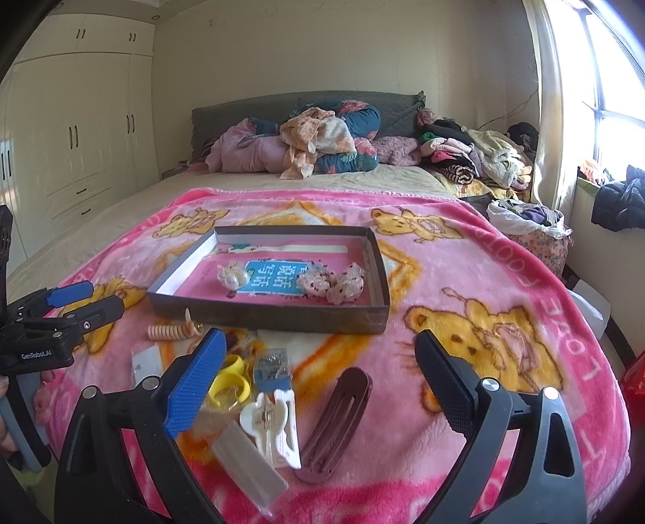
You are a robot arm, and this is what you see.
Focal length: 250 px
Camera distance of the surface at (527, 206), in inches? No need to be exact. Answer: Around 42 in
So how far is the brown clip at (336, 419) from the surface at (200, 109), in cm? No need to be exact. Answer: Around 270 cm
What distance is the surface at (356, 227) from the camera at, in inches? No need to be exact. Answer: Around 17 in
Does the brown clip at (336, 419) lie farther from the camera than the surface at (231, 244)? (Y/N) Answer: N
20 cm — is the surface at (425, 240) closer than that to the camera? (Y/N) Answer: N
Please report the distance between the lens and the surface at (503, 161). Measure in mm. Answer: Around 1184 mm
